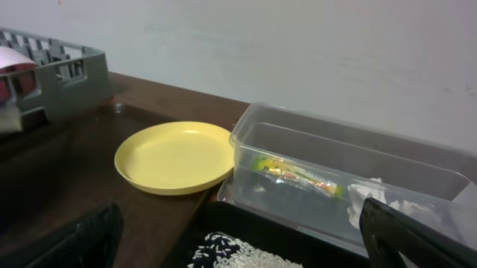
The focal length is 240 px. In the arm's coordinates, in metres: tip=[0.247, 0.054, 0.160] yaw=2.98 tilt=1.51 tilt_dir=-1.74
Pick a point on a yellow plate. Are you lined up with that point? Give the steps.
Yellow plate: pixel (174, 158)
Spot straight below the gripper: below the image
Error right in the image ~ -0.084 m
Error up in the image ~ 0.252 m
Image right, in the arm's axes = (cos(yaw), sin(yaw)) = (cos(2.98), sin(2.98)) = (-0.987, 0.161)
Image up, in the arm's axes = (-sin(yaw), cos(yaw)) = (-0.161, -0.987)
Move = error right * image right + error up * image up = -0.084 * (-0.987, 0.161) + 0.252 * (-0.161, -0.987) = (0.042, -0.262) m
Goal = tip + move = (0.247, 0.054) + (0.042, -0.262) = (0.289, -0.208) m
Length of the move = sqrt(0.042**2 + (-0.262)**2) = 0.265 m
Lined up (within 0.02 m)? 0.265 >= 0.02, so no
